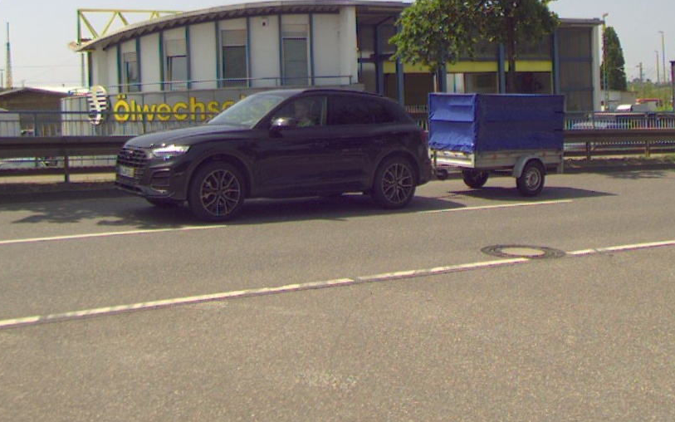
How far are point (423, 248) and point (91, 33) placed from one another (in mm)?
26126

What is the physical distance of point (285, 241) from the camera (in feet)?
29.2

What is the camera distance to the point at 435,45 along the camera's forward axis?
19533mm

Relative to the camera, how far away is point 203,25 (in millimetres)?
30034

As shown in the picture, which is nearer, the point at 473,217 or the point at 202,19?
the point at 473,217

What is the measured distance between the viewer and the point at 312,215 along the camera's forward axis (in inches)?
421

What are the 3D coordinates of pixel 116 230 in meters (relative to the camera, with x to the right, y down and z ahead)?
(-2.43, 0.20, 9.06)

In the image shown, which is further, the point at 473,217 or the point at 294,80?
the point at 294,80

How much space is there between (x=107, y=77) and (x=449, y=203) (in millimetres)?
24105

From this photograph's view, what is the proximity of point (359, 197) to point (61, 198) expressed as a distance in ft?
14.3

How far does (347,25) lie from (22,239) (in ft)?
75.4

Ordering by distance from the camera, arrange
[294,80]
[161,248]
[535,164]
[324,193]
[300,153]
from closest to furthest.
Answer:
[161,248] < [300,153] < [324,193] < [535,164] < [294,80]

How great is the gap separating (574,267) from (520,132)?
6.54 meters

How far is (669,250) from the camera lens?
8580mm

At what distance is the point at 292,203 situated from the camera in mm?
11029

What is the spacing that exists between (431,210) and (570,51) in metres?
29.4

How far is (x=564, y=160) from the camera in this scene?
14.1 meters

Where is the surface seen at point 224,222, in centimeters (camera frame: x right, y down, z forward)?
(-135, 12, 982)

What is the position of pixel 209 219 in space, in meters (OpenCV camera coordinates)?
(-1.53, 0.09, 9.89)

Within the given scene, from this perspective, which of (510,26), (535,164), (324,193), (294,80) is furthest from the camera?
(294,80)

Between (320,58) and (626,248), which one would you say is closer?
(626,248)

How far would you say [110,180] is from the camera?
41.5 ft

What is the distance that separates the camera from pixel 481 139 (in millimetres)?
14235
